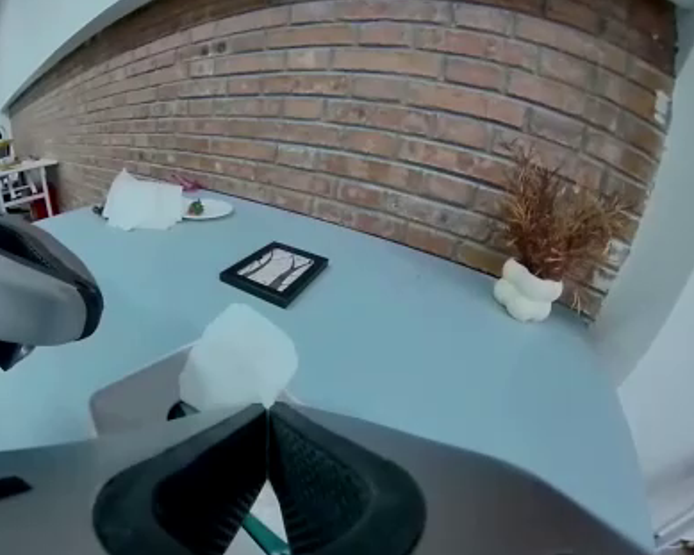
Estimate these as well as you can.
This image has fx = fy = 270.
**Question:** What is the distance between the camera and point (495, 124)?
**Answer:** 48.3 centimeters

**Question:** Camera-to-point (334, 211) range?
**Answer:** 67.3 centimeters

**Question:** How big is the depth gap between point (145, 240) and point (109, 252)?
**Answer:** 6.1 centimeters

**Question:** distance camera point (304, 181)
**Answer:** 66.6 centimeters

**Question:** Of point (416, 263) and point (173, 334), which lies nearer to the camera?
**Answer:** point (173, 334)

